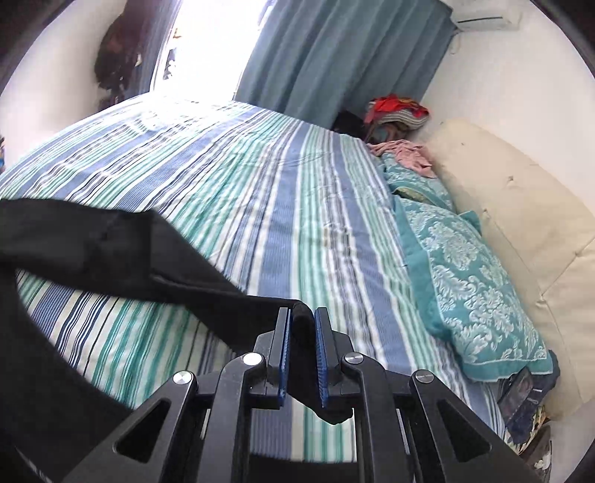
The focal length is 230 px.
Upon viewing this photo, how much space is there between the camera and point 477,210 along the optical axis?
738 millimetres

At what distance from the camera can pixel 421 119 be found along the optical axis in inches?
62.67

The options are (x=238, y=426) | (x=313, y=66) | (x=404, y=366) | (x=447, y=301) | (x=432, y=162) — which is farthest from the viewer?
(x=313, y=66)

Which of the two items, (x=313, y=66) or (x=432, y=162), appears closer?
(x=432, y=162)

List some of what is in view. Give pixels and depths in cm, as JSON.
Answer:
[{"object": "black pants", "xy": [122, 253], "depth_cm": 26.8}]

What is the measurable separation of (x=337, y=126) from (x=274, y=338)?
2.25 meters

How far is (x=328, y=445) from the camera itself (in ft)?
0.64

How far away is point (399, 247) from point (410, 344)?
0.30 m

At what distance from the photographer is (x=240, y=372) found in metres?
0.06

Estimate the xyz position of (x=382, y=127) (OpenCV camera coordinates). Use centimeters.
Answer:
(77.1, -118.8, 178.8)

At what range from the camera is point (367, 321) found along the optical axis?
36.5 cm

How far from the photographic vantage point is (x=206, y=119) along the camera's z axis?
2.615 ft

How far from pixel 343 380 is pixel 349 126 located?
2268 millimetres

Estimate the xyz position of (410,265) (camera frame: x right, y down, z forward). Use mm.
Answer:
(265, 25, 501)

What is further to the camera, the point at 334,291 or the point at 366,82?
the point at 366,82

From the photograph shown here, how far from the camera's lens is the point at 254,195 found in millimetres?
520

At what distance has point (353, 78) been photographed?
1.57m

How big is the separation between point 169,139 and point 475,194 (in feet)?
3.96
